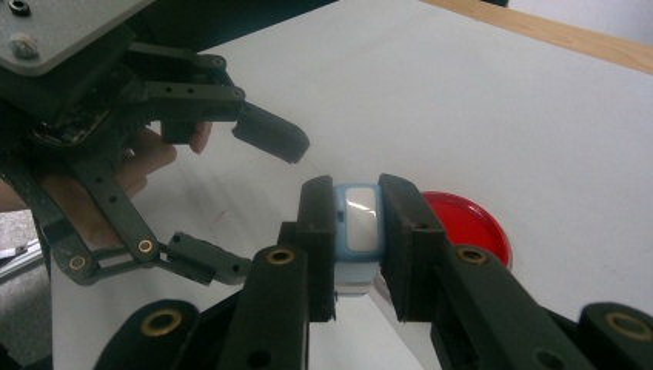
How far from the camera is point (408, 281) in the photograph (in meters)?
0.08

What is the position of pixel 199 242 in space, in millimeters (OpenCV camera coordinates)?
(-50, 23, 133)

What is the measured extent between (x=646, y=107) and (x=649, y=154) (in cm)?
6.0

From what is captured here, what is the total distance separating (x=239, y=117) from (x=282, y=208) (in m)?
0.09

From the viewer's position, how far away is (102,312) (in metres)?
0.21

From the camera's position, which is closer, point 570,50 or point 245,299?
point 245,299

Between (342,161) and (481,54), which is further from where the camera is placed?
(481,54)

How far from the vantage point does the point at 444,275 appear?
70mm

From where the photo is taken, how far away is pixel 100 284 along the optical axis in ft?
0.72

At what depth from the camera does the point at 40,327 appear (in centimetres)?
101.1

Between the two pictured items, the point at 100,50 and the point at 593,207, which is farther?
the point at 593,207

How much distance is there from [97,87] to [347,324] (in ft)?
0.54

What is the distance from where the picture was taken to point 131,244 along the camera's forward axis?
0.12 m

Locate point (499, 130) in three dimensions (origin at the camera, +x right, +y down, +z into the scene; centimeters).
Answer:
(14.2, -4.5, 27.1)

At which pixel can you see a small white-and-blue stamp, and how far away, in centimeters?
(359, 221), 9.1 centimeters

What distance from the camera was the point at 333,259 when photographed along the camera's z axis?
0.257 ft

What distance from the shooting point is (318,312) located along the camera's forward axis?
0.258ft
